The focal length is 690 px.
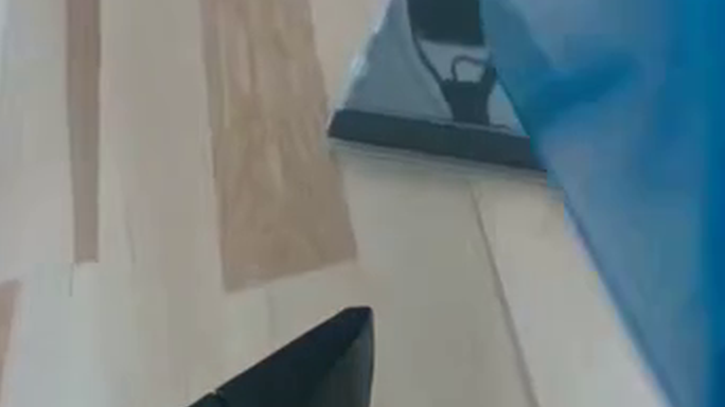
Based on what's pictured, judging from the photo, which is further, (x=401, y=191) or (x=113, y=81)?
(x=113, y=81)

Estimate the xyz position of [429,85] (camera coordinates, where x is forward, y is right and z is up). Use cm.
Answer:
(25.7, 2.6, 4.4)

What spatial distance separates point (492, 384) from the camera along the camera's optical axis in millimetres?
203

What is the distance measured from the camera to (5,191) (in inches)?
11.03

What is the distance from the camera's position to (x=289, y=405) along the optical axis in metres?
0.072

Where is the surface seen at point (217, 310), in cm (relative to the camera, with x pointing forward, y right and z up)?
(23.6, -4.6, -3.5)

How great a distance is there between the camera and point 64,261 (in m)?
0.259

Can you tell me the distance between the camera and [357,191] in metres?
0.248

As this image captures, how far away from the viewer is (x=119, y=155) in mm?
278

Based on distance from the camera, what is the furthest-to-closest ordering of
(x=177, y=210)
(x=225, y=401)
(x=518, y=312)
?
1. (x=177, y=210)
2. (x=518, y=312)
3. (x=225, y=401)

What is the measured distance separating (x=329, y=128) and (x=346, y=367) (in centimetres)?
17.7

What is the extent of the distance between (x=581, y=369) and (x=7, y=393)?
0.182m

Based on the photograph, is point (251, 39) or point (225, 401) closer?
point (225, 401)

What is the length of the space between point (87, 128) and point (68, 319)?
8.0 centimetres

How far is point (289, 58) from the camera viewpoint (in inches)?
11.28

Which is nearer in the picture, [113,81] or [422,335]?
[422,335]

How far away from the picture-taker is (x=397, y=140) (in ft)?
0.823

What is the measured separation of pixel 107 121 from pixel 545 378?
196 millimetres

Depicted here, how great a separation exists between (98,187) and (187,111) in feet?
0.142

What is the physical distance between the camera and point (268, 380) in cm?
7.9

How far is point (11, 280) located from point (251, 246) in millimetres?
85

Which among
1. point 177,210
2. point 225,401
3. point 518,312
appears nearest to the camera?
point 225,401

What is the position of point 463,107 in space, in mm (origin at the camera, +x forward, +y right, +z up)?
(249, 37, 35)
